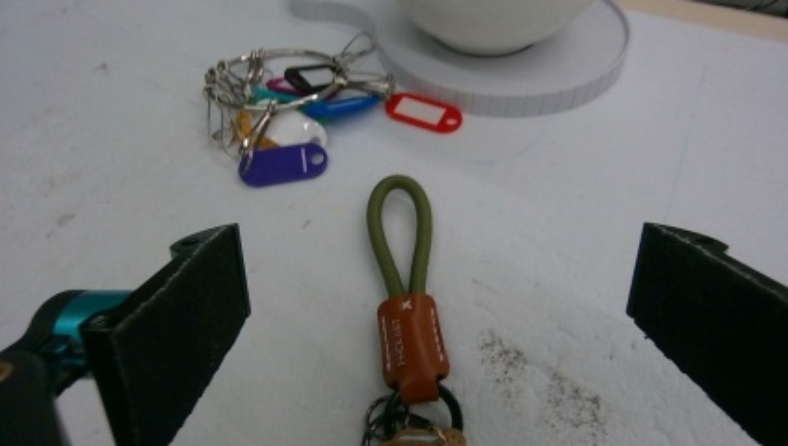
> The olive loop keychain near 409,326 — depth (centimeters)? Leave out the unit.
15.1
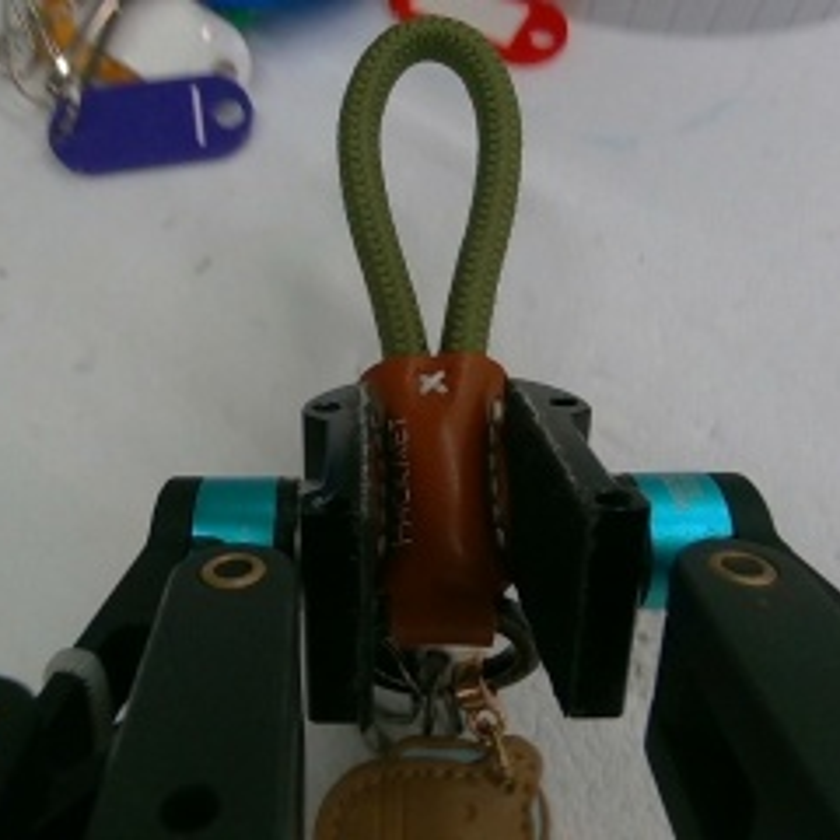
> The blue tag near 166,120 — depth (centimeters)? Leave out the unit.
17.5
